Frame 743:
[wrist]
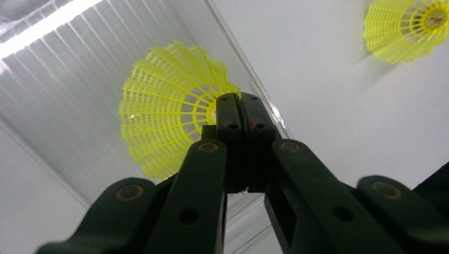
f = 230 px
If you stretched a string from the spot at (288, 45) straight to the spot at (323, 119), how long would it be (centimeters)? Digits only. 7.8
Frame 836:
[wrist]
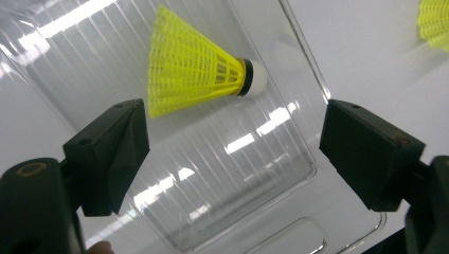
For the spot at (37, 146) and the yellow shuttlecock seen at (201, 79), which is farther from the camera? spot at (37, 146)
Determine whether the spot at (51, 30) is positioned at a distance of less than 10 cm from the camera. no
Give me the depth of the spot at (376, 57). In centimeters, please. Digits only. 19.6
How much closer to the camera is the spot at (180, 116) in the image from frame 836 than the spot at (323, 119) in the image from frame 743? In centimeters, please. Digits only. 3.8
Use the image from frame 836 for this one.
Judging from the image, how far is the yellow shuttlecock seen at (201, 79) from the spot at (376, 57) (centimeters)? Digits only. 15.9
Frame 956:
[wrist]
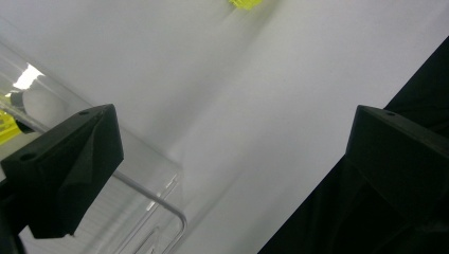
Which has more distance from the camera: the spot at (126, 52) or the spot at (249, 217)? spot at (249, 217)
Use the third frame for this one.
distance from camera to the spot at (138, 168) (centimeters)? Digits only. 19.4
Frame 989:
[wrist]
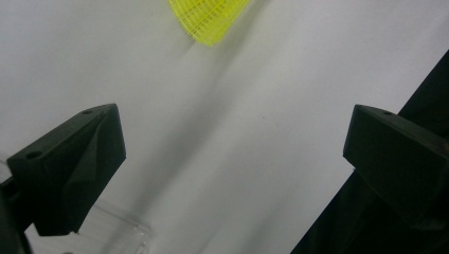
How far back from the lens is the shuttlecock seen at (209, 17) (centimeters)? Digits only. 14.5
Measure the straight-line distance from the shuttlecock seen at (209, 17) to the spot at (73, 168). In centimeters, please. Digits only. 12.0
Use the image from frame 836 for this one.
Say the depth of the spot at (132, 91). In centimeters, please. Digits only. 17.3
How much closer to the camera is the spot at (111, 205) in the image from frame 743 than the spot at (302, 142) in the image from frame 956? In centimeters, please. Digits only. 16.3
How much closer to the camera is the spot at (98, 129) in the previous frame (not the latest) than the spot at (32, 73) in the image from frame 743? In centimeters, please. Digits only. 8.5
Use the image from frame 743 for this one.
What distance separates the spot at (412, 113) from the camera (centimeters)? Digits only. 24.5
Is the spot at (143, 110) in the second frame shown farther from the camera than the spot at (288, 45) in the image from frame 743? no
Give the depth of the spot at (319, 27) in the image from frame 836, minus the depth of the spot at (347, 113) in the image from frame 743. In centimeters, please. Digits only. -4.4
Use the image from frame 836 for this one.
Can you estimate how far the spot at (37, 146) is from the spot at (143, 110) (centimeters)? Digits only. 12.9
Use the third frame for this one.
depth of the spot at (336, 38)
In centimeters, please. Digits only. 20.4
